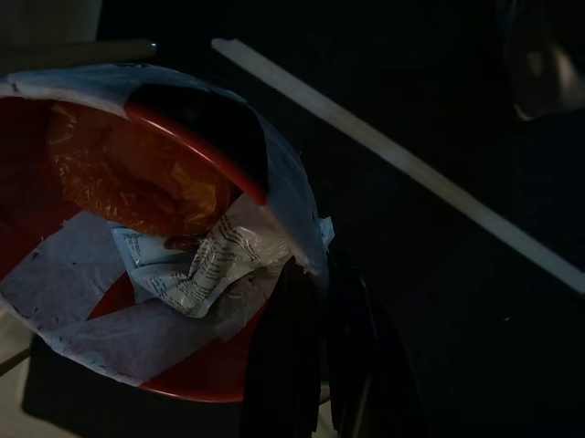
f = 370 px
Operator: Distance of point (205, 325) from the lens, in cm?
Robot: Its depth is about 14.3 centimetres.
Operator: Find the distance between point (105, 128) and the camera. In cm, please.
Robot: I'd estimate 11.8 centimetres.
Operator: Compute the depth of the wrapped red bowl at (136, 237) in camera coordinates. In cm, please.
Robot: About 13.7 centimetres.
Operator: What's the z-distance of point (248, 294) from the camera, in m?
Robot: About 0.143 metres from the camera.
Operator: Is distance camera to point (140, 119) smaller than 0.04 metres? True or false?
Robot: false
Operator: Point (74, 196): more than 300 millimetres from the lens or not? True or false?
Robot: false
